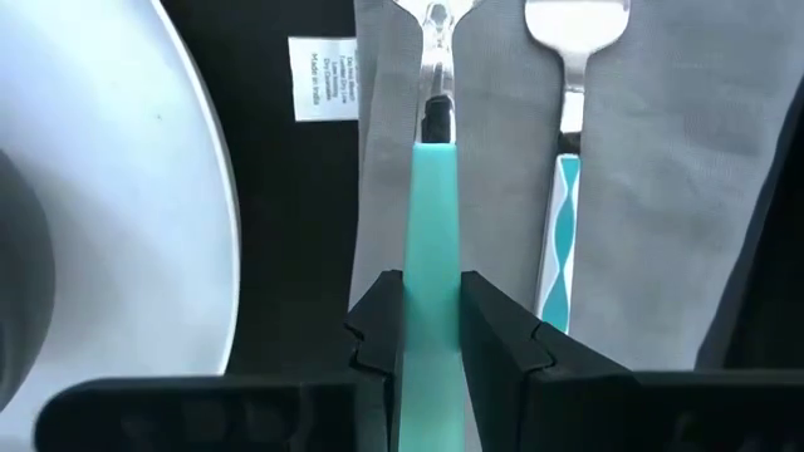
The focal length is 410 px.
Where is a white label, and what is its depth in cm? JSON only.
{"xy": [322, 55], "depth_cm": 13.1}
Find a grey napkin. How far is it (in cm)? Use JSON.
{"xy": [694, 82], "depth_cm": 12.3}
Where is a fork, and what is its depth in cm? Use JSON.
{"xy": [575, 25], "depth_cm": 12.1}
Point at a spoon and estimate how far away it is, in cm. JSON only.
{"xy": [431, 388], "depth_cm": 10.1}
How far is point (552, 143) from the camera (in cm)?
13.3
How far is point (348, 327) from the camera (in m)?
0.074
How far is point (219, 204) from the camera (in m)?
0.135
